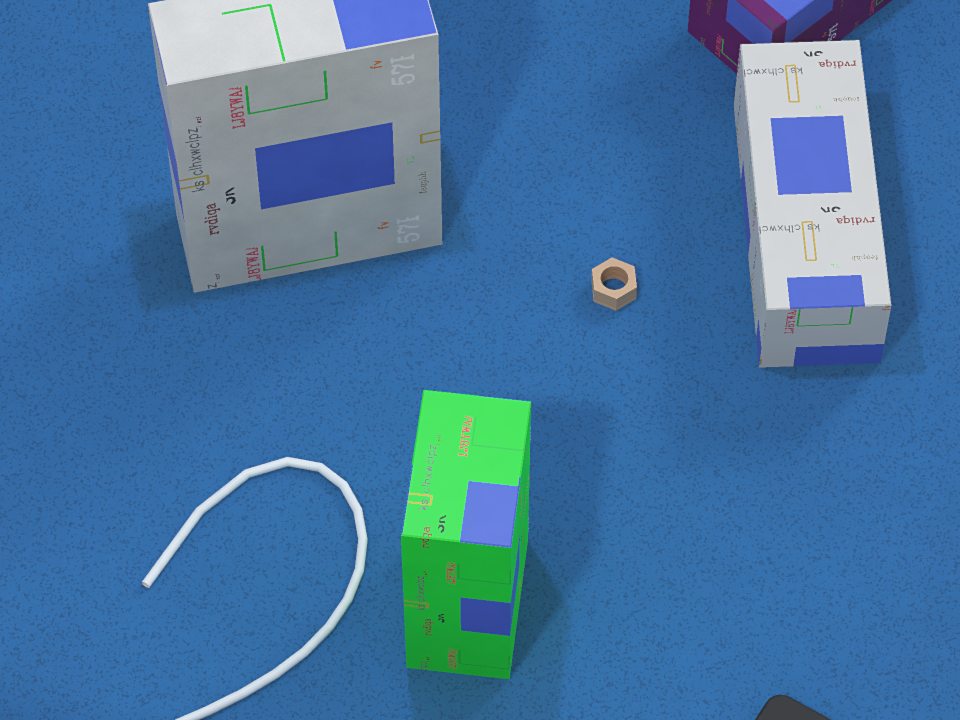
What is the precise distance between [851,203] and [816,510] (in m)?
0.184

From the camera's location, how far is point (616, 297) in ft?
6.974

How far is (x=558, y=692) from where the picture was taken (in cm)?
200.7

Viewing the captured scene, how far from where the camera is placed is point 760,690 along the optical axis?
2007 millimetres

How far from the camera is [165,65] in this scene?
196.4cm

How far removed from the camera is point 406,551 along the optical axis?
6.208 feet

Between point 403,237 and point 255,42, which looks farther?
point 403,237

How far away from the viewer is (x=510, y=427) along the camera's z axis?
1.911 m

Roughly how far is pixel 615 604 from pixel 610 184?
289mm

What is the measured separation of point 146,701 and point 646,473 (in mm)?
321

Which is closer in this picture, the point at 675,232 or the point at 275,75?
the point at 275,75

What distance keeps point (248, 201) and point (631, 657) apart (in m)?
0.347

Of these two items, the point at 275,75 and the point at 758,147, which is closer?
the point at 275,75

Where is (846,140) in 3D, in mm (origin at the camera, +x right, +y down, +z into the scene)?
(219, -131, 2120)

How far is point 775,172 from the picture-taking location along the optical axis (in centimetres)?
210.8

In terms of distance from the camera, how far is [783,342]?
82.35 inches

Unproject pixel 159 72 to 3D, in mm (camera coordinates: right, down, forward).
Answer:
(-182, -163, 2013)
